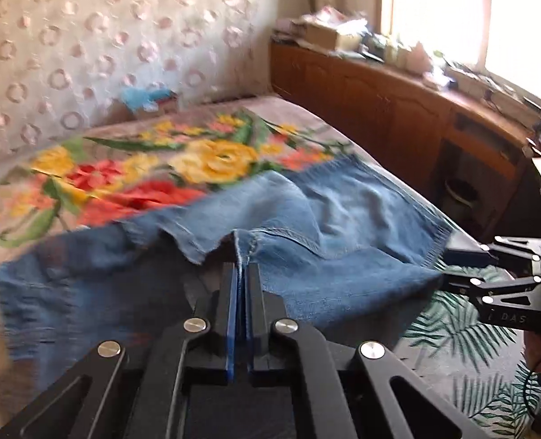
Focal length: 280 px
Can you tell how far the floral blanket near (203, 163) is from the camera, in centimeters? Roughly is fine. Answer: 91 centimeters, roughly.
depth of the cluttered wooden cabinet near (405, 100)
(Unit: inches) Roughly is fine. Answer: 45 inches.
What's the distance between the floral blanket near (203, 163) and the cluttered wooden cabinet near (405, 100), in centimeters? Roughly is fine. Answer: Around 101 centimeters, point to point.
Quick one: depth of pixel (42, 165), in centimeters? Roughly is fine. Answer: It's 79 centimeters away.
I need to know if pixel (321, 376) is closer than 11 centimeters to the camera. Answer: yes
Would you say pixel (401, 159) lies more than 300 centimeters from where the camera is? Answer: no
